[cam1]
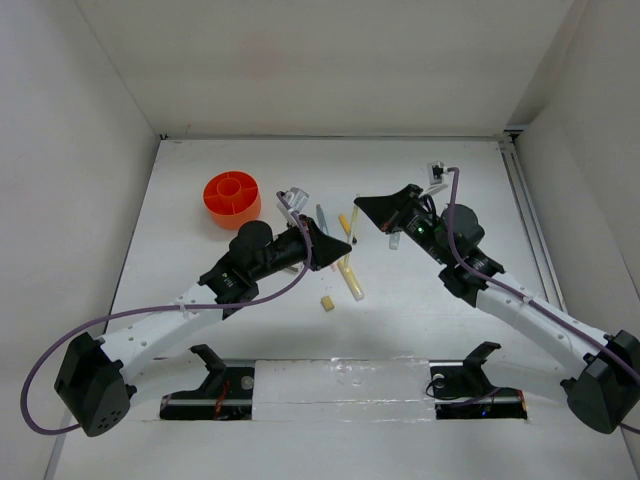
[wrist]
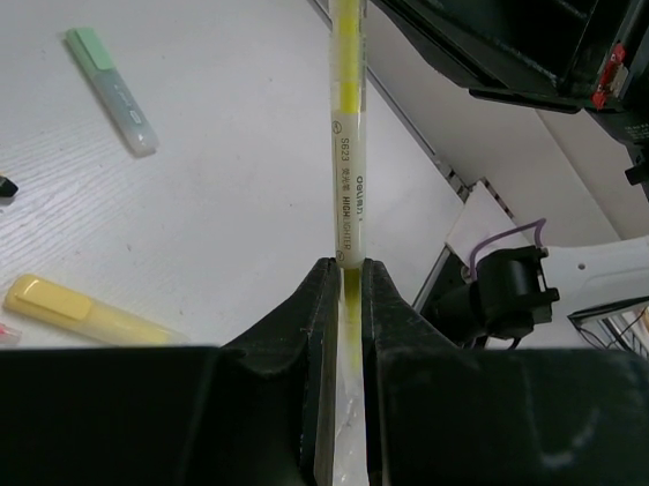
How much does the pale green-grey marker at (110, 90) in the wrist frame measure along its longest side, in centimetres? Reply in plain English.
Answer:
Best guess, 12.1 centimetres.
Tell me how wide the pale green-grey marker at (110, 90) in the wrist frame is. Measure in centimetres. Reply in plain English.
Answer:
Around 2.4 centimetres across.
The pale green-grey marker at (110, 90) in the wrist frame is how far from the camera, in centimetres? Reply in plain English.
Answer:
That's 37.7 centimetres.
